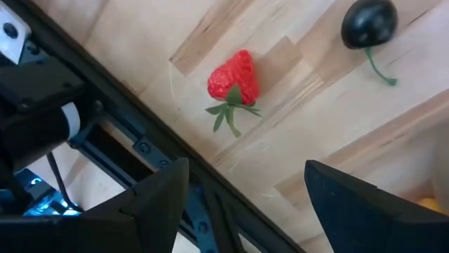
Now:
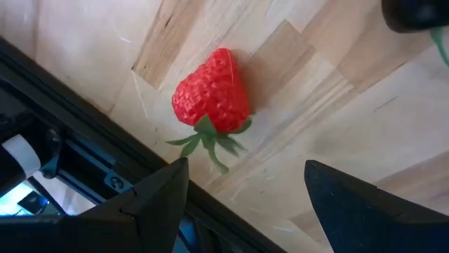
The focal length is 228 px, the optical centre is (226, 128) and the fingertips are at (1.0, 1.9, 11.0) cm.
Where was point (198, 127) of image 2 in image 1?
[229, 97]
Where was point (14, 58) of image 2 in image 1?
[69, 43]
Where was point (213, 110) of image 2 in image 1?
[241, 87]
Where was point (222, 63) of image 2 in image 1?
[245, 59]
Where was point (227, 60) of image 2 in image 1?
[248, 57]
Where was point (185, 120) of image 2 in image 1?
[219, 93]
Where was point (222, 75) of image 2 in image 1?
[245, 66]
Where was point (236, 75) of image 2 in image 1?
[253, 68]
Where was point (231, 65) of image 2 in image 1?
[250, 61]
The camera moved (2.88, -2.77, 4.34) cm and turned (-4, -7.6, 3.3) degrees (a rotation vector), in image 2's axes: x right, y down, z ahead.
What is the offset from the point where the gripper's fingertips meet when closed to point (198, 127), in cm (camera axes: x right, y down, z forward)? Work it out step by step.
Same point in image 1: (229, 97)
Lens distortion: small
Corrected for the turn = (229, 97) rotated by (4, 7.6, -3.3) degrees = (257, 79)
Disparity in x = 257 - 198 = 59 px
Pixels from centre = 257 - 226 = 31 px
Depth = (focal length · move right - pixels from centre · move ahead) / disparity = (228 · 2.88 - 31 · 4.34) / 59 = (656.64 - 134.54) / 59 = 522.1 / 59 = 8.8 cm
Right of the camera = (x - centre x) · depth / focal length = (198 - 226) · 8.8 / 228 = -1.1 cm
Down from the camera = (y - centre y) · depth / focal length = (127 - 128) · 8.8 / 228 = 0.0 cm
Offset = (right, down, depth) - fingertips = (-1.1, 0.0, 8.8) - (1.0, 1.9, 11.0) = (-2.1, -1.9, -2.2) cm
If I closed now, would that point be between the fingertips? no
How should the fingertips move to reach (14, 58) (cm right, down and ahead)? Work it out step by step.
Same point in image 1: (69, 43)
Lens distortion: small
Corrected for the turn = (69, 43) rotated by (4, 7.6, -3.3) degrees = (102, 40)
Disparity in x = 102 - 14 = 88 px
Pixels from centre = 102 - 226 = -124 px
Depth = (focal length · move right - pixels from centre · move ahead) / disparity = (228 · 2.88 - (-124) · 4.34) / 88 = (656.64 - (-538.16)) / 88 = 1194.8 / 88 = 13.6 cm
Right of the camera ≈ -12.8 cm
Down from the camera ≈ -4.2 cm
Offset = (right, down, depth) - fingertips = (-12.8, -4.2, 13.6) - (1.0, 1.9, 11.0) = (-13.8, -6.1, 2.6) cm
If I closed now, would that point be between the fingertips? no
